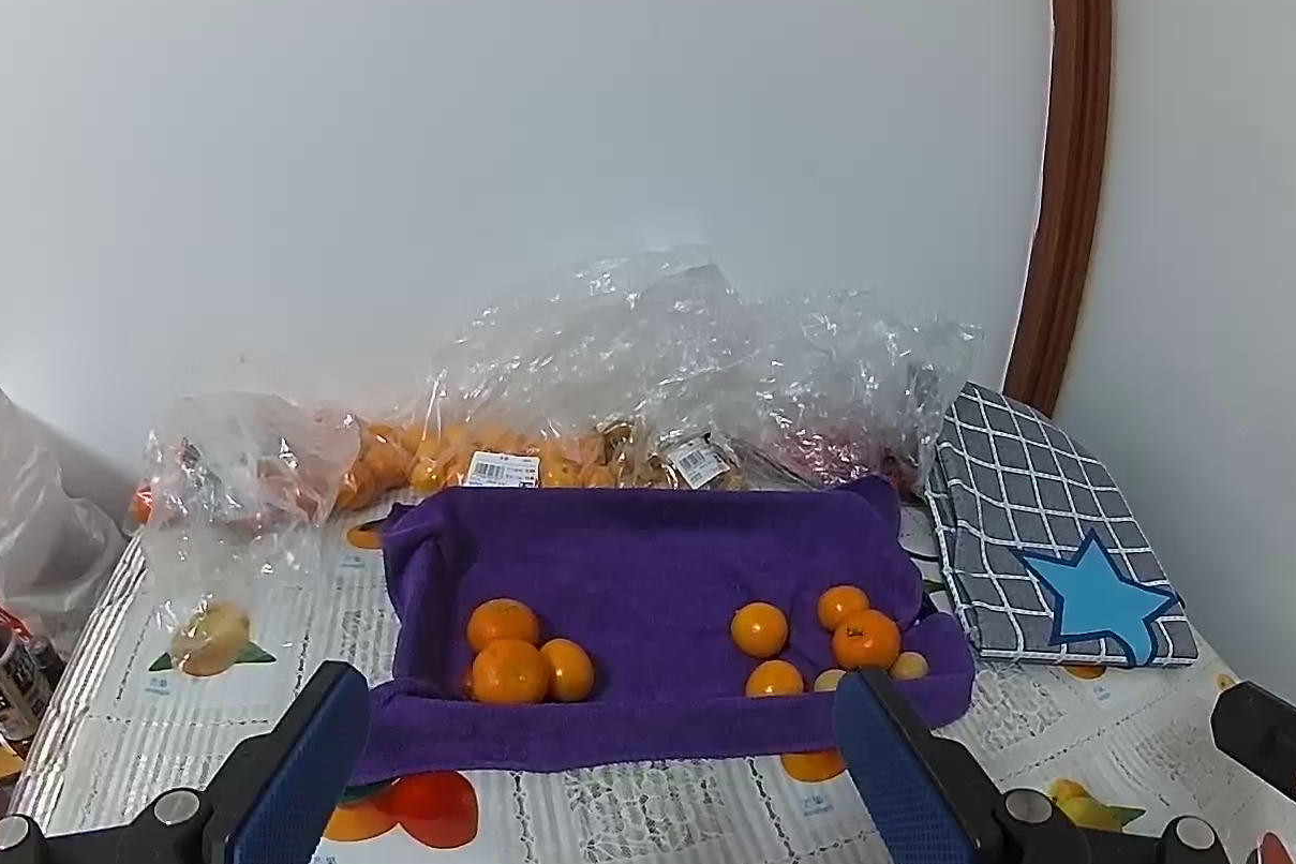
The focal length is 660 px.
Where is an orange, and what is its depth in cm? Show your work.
Position in the image: (508, 674)
Endpoints: (472, 671), (549, 671)
Apparent size = 549 − 472 = 77 px
Actual size ≈ 3.9 cm
Distance = focal length × actual size / apparent size = 660 × 3.9 / 77 = 33.4 cm
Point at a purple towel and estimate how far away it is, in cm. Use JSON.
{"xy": [640, 578], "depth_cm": 45.5}
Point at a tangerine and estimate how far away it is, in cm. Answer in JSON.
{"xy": [866, 640], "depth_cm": 35.9}
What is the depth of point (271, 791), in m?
0.07
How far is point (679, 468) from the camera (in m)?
0.53
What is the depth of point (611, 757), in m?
0.32
